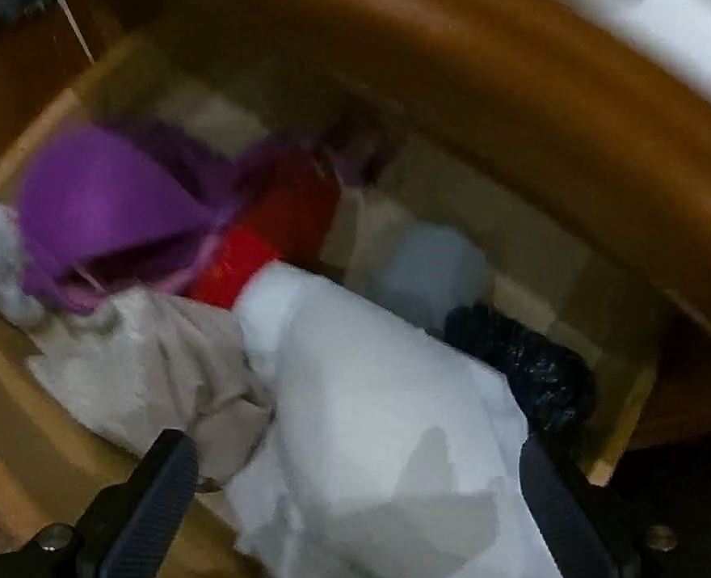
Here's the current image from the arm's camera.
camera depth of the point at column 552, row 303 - 11.2 in
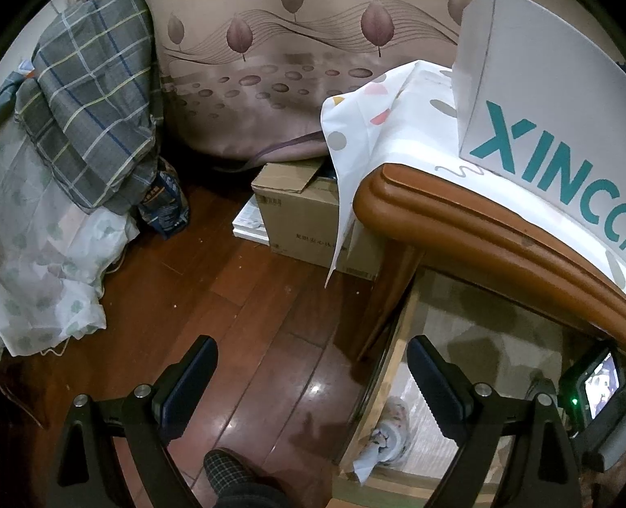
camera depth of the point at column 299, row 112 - 19.3 in
